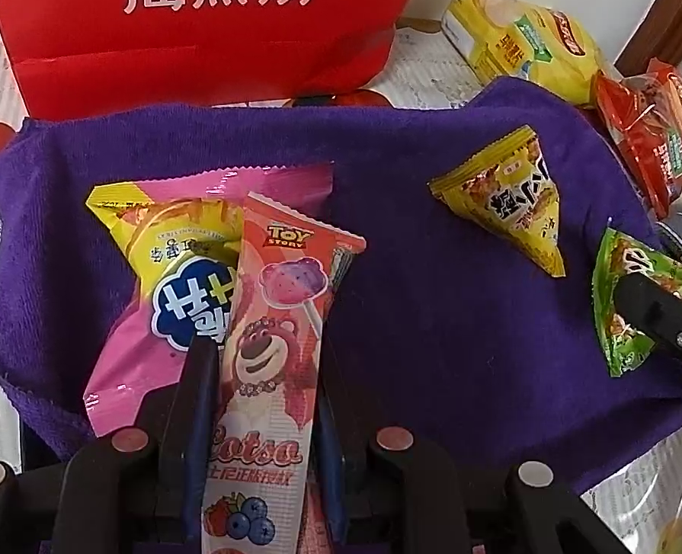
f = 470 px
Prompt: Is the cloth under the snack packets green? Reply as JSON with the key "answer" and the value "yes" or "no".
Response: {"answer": "no"}

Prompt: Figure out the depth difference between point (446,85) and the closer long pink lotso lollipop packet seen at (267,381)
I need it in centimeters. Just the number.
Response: 23.3

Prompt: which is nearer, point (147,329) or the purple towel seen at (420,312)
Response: point (147,329)

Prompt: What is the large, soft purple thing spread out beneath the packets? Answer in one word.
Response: Towel

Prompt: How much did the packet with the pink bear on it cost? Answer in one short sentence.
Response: I can't tell its cost from the photo.

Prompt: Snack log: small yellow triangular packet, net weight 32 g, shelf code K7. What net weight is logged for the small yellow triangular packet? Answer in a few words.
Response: 32 g

